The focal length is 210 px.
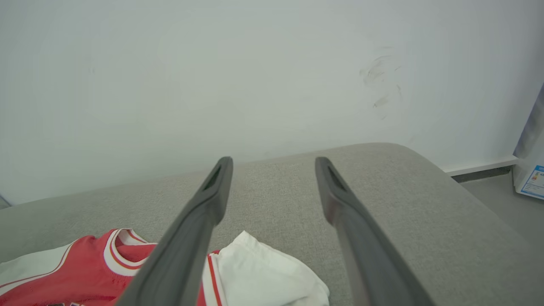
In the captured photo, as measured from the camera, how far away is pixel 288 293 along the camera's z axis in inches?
8.42

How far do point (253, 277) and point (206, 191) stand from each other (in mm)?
187

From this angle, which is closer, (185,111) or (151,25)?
(151,25)

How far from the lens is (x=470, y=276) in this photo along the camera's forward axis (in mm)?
203

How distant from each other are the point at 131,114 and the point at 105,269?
45.2cm

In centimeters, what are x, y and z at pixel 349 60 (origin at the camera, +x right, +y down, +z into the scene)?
(20.6, -23.6, 53.5)

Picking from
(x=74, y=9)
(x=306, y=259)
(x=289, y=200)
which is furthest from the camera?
(x=74, y=9)

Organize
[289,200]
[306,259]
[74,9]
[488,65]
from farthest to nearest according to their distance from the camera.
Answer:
1. [488,65]
2. [74,9]
3. [289,200]
4. [306,259]

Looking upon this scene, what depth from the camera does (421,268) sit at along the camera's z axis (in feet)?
0.714

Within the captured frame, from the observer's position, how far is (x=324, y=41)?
0.512 meters

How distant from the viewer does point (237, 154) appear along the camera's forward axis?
2.142 ft

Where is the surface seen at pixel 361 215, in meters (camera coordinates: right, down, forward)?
(0.033, 0.024, 0.075)

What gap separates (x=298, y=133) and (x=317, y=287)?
18.03 inches

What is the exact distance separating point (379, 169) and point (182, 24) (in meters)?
0.535

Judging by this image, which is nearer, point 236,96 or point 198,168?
point 236,96

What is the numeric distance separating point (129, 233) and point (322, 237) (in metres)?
0.297

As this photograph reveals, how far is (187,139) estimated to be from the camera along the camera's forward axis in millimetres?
622

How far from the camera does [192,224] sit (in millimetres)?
70

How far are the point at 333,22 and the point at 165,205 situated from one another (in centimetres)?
54.6

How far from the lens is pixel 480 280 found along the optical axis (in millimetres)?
198

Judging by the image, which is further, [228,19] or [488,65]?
[488,65]

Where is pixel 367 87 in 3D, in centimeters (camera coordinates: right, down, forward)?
(26.8, -17.8, 56.9)

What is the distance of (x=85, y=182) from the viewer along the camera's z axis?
695 mm
